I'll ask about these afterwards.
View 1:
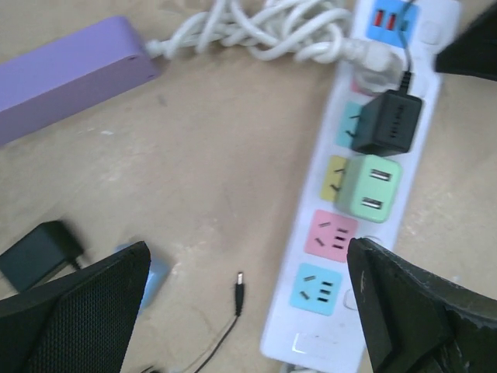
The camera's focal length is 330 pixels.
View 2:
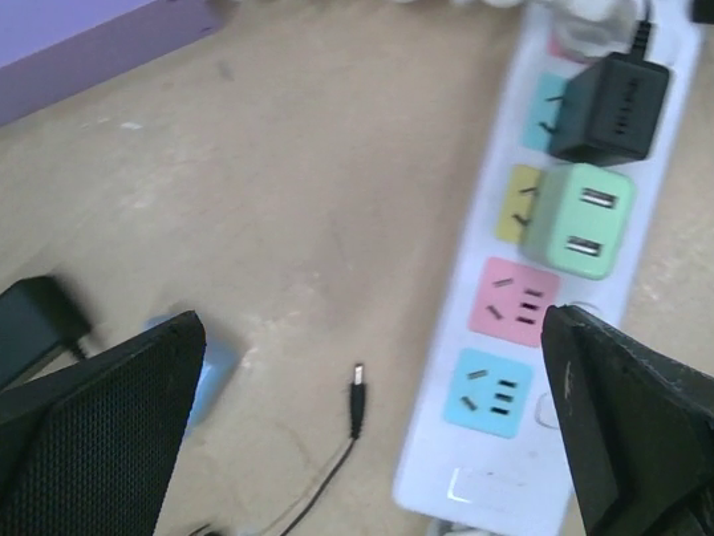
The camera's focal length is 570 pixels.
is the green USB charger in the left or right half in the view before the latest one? Right
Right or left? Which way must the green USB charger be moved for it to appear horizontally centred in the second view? Left
